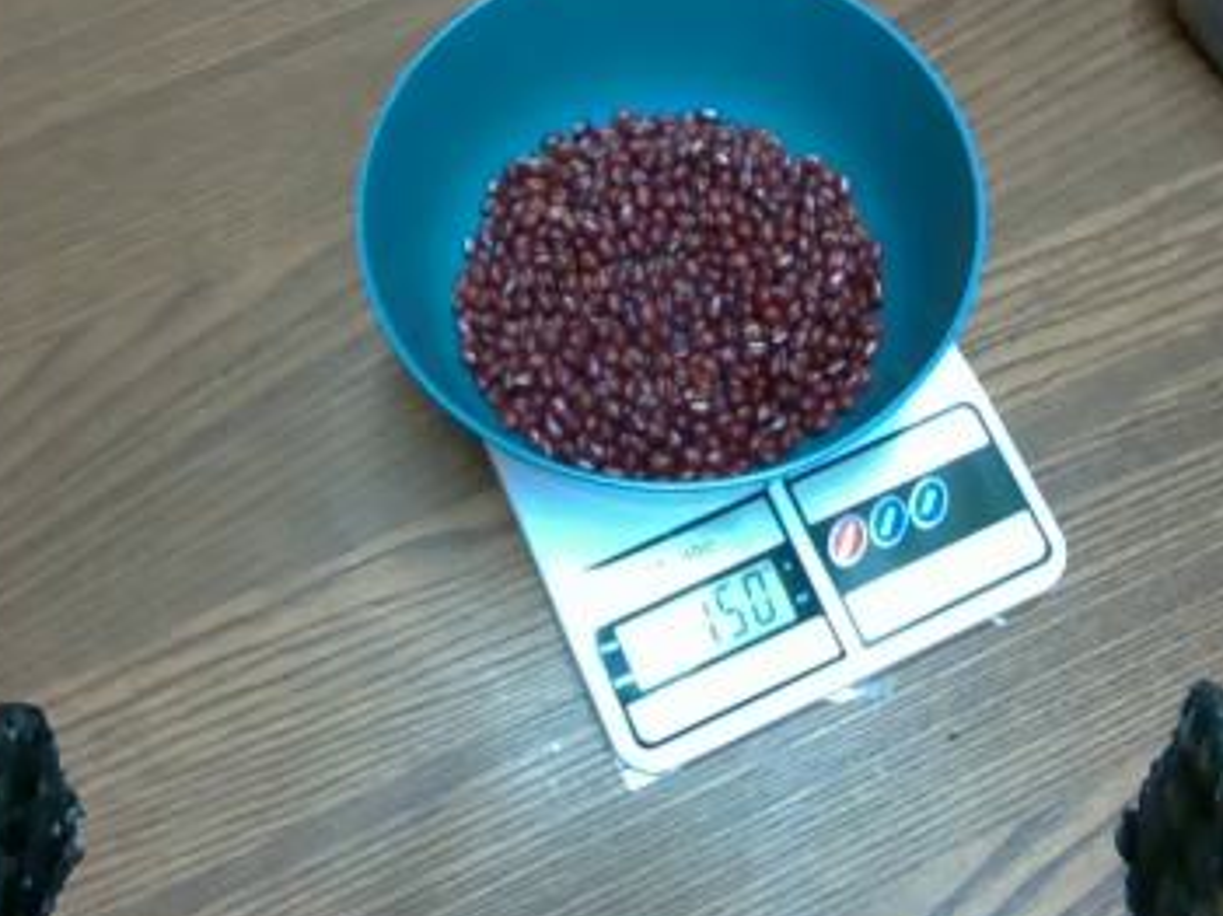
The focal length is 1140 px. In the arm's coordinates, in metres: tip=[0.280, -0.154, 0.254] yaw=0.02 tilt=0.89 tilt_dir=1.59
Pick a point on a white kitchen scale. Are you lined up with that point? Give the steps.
White kitchen scale: at (746, 596)
Going straight down, the gripper lands at: (620, 861)
Error right in the picture ≈ 0.037 m
Error up in the picture ≈ 0.074 m
Picture right, in the arm's axes = (cos(yaw), sin(yaw)) = (cos(0.02), sin(0.02)) = (1.000, 0.020)
Picture up, in the arm's axes = (-sin(yaw), cos(yaw)) = (-0.020, 1.000)
Move = error right · picture right + error up · picture up = 0.037 · (1.000, 0.020) + 0.074 · (-0.020, 1.000) = (0.036, 0.075) m
Target = tip + move = (0.280, -0.154) + (0.036, 0.075) = (0.316, -0.079) m
Distance to move = √(0.036² + 0.075²) = 0.083 m
Lined up (within 0.02 m)? 0.083 ≥ 0.02, so no
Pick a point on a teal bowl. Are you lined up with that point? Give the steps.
Teal bowl: at (644, 29)
Going straight down, the gripper lands at: (620, 861)
Error right in the picture ≈ 0.007 m
Error up in the picture ≈ 0.237 m
Picture right, in the arm's axes = (cos(yaw), sin(yaw)) = (cos(0.02), sin(0.02)) = (1.000, 0.020)
Picture up, in the arm's axes = (-sin(yaw), cos(yaw)) = (-0.020, 1.000)
Move = error right · picture right + error up · picture up = 0.007 · (1.000, 0.020) + 0.237 · (-0.020, 1.000) = (0.002, 0.237) m
Target = tip + move = (0.280, -0.154) + (0.002, 0.237) = (0.282, 0.083) m
Distance to move = √(0.002² + 0.237²) = 0.237 m
Lined up (within 0.02 m)? 0.237 ≥ 0.02, so no
